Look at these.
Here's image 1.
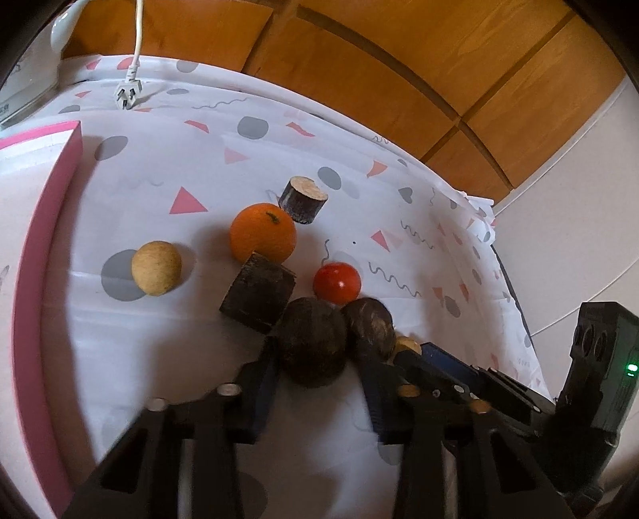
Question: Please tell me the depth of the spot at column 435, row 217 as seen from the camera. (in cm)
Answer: 36.9

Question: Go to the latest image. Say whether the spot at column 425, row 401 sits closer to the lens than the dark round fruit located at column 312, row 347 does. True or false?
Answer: true

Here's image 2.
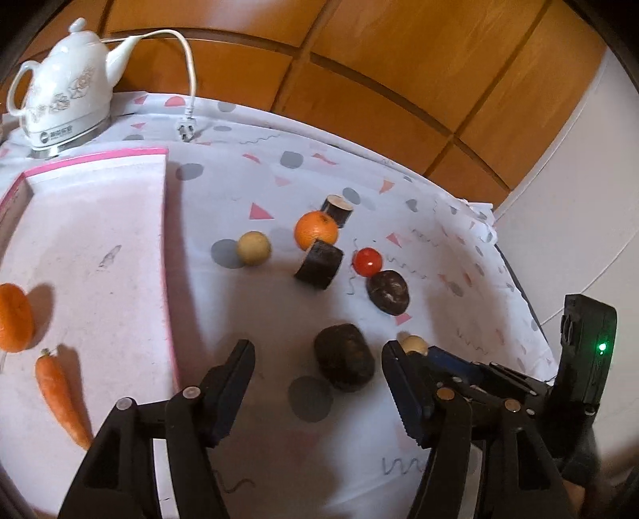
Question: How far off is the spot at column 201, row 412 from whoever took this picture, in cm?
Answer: 6.7

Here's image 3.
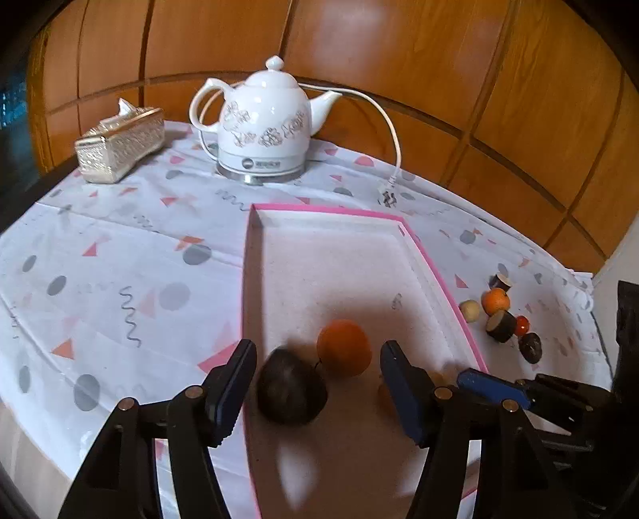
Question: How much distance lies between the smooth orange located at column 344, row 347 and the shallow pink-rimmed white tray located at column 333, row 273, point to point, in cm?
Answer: 10.6

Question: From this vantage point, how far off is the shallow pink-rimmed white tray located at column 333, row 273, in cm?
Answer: 24.2

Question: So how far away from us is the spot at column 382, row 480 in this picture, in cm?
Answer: 12.0

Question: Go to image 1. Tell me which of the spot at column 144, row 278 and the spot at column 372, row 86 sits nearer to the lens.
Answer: spot at column 144, row 278

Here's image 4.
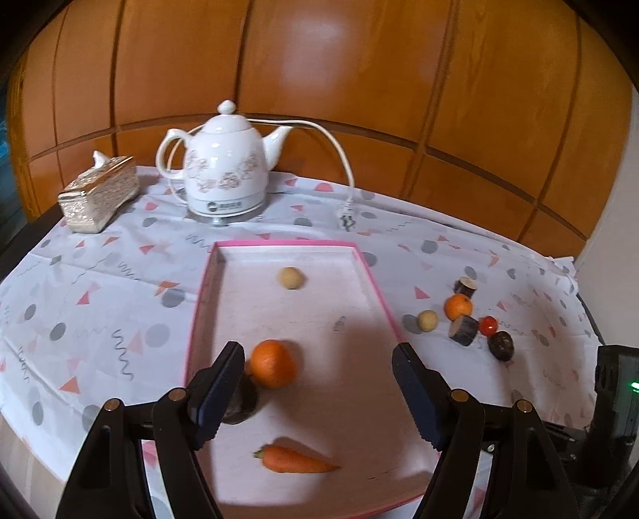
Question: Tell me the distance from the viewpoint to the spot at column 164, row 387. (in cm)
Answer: 17.5

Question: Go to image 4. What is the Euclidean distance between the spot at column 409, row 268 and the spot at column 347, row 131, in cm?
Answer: 29.2

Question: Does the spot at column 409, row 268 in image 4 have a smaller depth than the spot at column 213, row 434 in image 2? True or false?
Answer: false

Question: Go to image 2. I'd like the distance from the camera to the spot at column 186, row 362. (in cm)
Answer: 12.0

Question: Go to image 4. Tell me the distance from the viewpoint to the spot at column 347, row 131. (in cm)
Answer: 42.1

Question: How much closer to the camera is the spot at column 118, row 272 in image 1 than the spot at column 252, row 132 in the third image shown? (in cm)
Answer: 18.8

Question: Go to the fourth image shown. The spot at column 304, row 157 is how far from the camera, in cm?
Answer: 45.9

